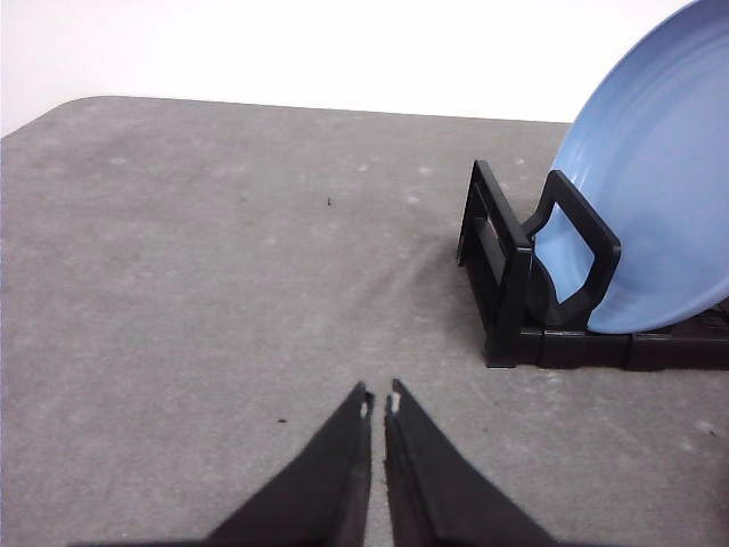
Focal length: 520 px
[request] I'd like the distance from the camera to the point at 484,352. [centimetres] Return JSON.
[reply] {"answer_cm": 31.0}
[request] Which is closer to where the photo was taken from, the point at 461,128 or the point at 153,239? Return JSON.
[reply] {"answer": "point at 153,239"}
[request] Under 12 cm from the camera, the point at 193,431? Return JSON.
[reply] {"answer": false}
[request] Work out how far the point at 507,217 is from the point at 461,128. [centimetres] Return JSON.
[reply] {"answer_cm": 42.4}
